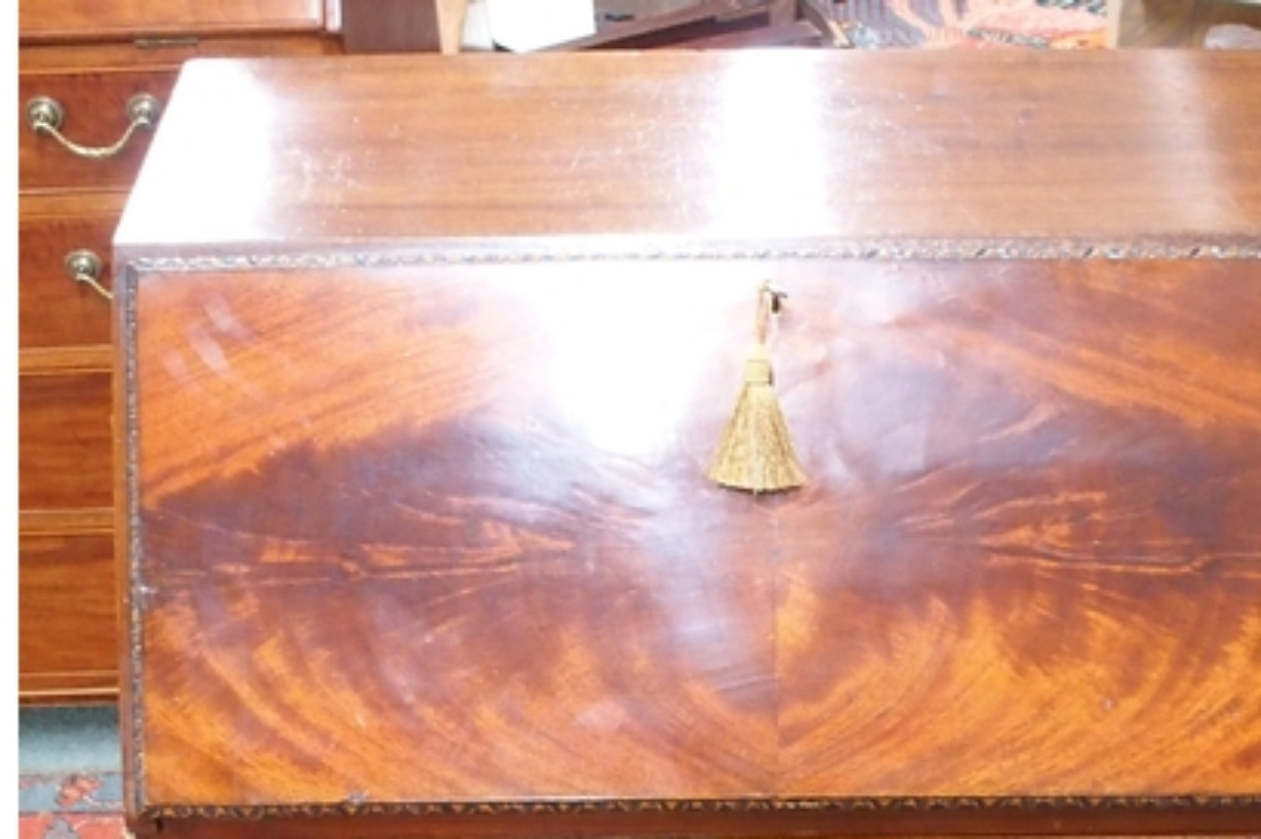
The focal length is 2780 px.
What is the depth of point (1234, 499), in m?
1.859
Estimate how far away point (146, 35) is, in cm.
244.0
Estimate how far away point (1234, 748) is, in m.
1.837
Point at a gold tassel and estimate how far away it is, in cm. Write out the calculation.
Location: (758, 422)
Opposite edges: (755, 490), (767, 284)
Size in pixels = √((767 − 755)² + (490 − 284)²) = 206 px
Real size ≈ 13.7 cm
Depth = focal length × real size ÷ size in pixels = 2780 × 13.7 ÷ 206 = 184.9 cm
